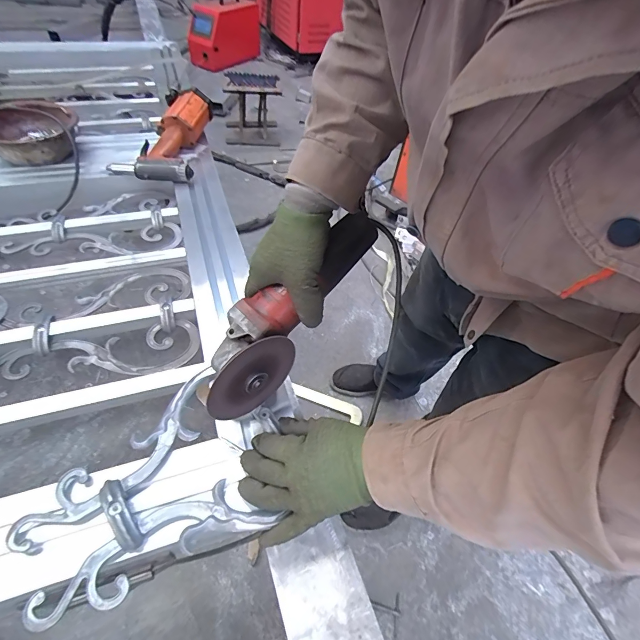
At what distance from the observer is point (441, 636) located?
2.819ft

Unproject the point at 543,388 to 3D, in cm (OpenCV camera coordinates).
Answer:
(16.8, 5.1, 27.9)

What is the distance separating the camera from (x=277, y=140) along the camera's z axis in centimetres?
221.8

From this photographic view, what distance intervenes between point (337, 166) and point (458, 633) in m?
1.050

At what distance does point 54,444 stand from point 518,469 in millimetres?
1198

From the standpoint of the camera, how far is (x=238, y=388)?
1.341 feet

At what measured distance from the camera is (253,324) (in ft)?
1.377

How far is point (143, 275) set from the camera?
0.681 meters

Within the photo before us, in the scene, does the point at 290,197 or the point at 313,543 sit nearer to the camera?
the point at 290,197

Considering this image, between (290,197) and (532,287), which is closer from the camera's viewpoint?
(532,287)

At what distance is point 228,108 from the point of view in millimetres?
2280

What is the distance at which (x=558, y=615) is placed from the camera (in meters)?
0.912

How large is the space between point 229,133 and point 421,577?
222.0 cm

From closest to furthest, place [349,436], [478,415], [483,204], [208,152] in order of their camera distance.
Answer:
1. [483,204]
2. [478,415]
3. [349,436]
4. [208,152]

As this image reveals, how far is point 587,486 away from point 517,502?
0.188 feet

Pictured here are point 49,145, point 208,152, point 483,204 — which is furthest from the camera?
point 208,152

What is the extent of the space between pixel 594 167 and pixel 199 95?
95.6 centimetres

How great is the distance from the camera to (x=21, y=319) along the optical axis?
60.4 cm

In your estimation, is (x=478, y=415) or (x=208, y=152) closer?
(x=478, y=415)

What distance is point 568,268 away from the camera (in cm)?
22.4

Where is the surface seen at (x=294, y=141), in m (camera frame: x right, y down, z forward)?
(-0.162, -1.115, 2.330)

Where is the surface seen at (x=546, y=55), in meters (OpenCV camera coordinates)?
(0.087, -0.101, 0.143)

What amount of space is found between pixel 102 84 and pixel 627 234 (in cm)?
143.3
